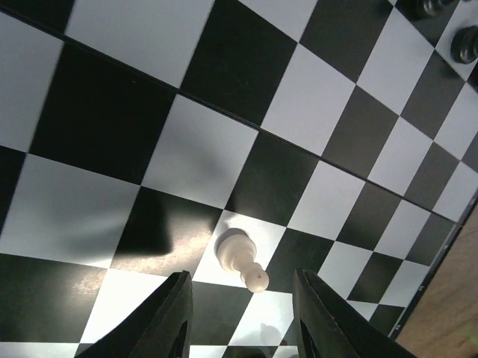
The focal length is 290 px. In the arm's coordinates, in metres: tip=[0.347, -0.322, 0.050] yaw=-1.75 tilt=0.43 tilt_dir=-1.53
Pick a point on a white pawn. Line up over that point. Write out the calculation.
White pawn: pixel (239, 254)
Where the gripper would land: (233, 272)
Offset right in the image ≈ 0.005 m
Offset up in the image ≈ 0.003 m
Image right, in the arm's axes = (cos(yaw), sin(yaw)) = (cos(-1.75), sin(-1.75)) = (-0.178, -0.984)
Image up, in the arm's axes = (-sin(yaw), cos(yaw)) = (0.984, -0.178)
Move = offset right · image right + offset up · image up = 0.005 · (-0.178, -0.984) + 0.003 · (0.984, -0.178) = (0.002, -0.005) m
New position = tip + move = (0.347, -0.322) + (0.002, -0.005) = (0.349, -0.327) m
Distance to move = √(0.002² + (-0.005)²) = 0.005 m
Lined up to begin with (within 0.02 m)? 0.005 < 0.02, so yes
